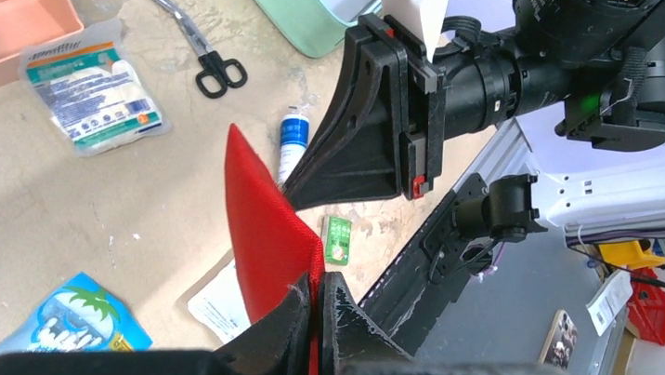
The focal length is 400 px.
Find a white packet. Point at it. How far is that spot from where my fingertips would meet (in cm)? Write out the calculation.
Where the fingertips would meet: pixel (324, 281), depth ≈ 14.8 cm
White packet: pixel (77, 72), depth ≈ 36.6 cm
Forward = object depth - fingertip depth = 36.6 - 14.8 = 21.8 cm
Right of the fingertips ≈ -24.0 cm
Down from the fingertips ≈ -15.5 cm
Straight-line distance = √(forward² + right² + down²) = √(21.8² + (-24.0)² + (-15.5)²) = 35.9 cm
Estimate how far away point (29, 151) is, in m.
0.341
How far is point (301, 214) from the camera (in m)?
0.490
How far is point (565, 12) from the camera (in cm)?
19.0
